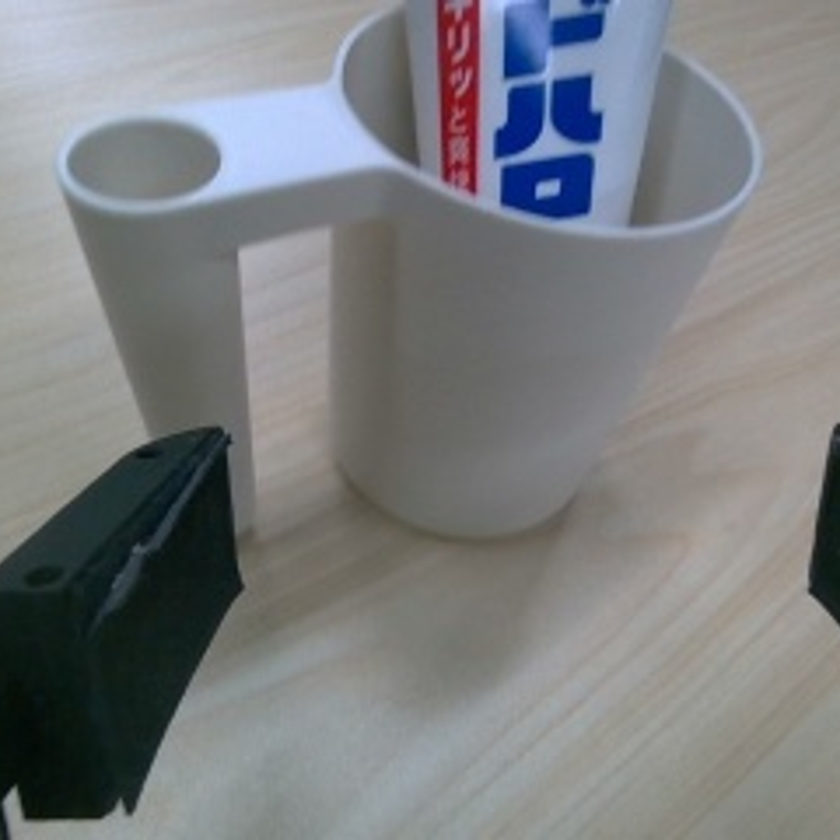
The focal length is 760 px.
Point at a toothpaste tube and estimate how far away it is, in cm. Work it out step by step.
Location: (530, 68)
Endpoints: (418, 112), (649, 112)
Span in the image = 649 - 418 = 231 px
Real span ~ 4.3 cm
Distance = focal length * real span / span in the image = 760 * 4.3 / 231 = 14.1 cm
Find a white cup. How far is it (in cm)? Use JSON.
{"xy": [505, 309], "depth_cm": 12.1}
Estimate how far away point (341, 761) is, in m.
0.153
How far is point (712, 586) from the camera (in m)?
0.191
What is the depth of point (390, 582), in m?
0.178
